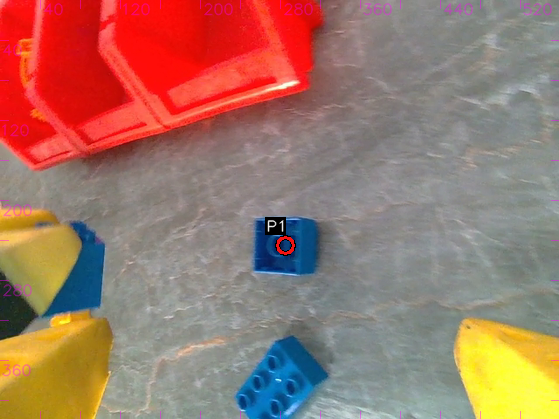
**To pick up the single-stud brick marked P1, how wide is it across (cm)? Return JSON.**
{"result_cm": 4}

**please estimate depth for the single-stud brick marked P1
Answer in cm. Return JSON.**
{"result_cm": 19}

